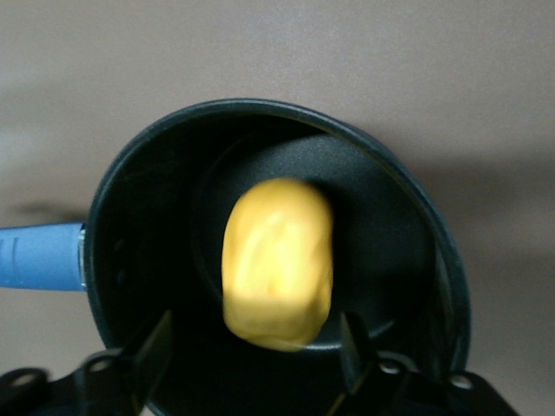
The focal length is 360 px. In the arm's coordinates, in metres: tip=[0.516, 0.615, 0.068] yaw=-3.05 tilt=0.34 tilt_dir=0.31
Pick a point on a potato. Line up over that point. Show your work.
Potato: pixel (278, 263)
Going straight down, the gripper lands at: (258, 324)
Error right in the image ≈ 0.008 m
Error up in the image ≈ 0.029 m
Image right, in the arm's axes = (cos(yaw), sin(yaw)) = (cos(-3.05), sin(-3.05)) = (-0.996, -0.091)
Image up, in the arm's axes = (-sin(yaw), cos(yaw)) = (0.091, -0.996)
Move = error right × image right + error up × image up = 0.008 × (-0.996, -0.091) + 0.029 × (0.091, -0.996) = (-0.005, -0.030) m
Target = tip + move = (0.516, 0.615) + (-0.005, -0.030) = (0.511, 0.585) m
Length of the move = √((-0.005)² + (-0.030)²) = 0.030 m
Already lined up (within 0.02 m)? 0.030 ≥ 0.02, so no
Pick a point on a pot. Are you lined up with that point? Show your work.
Pot: pixel (132, 203)
Going straight down, the gripper lands at: (258, 324)
Error right in the image ≈ -0.070 m
Error up in the image ≈ 0.052 m
Image right, in the arm's axes = (cos(yaw), sin(yaw)) = (cos(-3.05), sin(-3.05)) = (-0.996, -0.091)
Image up, in the arm's axes = (-sin(yaw), cos(yaw)) = (0.091, -0.996)
Move = error right × image right + error up × image up = -0.070 × (-0.996, -0.091) + 0.052 × (0.091, -0.996) = (0.074, -0.045) m
Target = tip + move = (0.516, 0.615) + (0.074, -0.045) = (0.590, 0.570) m
Length of the move = √(0.074² + (-0.045)²) = 0.087 m
Lined up (within 0.02 m)? 0.087 ≥ 0.02, so no
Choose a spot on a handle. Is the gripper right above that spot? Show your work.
Handle: pixel (29, 259)
Going straight down, the gripper lands at: (258, 324)
Error right in the image ≈ -0.117 m
Error up in the image ≈ 0.025 m
Image right, in the arm's axes = (cos(yaw), sin(yaw)) = (cos(-3.05), sin(-3.05)) = (-0.996, -0.091)
Image up, in the arm's axes = (-sin(yaw), cos(yaw)) = (0.091, -0.996)
Move = error right × image right + error up × image up = -0.117 × (-0.996, -0.091) + 0.025 × (0.091, -0.996) = (0.119, -0.014) m
Target = tip + move = (0.516, 0.615) + (0.119, -0.014) = (0.635, 0.601) m
Length of the move = √(0.119² + (-0.014)²) = 0.120 m
Lined up (within 0.02 m)? 0.120 ≥ 0.02, so no
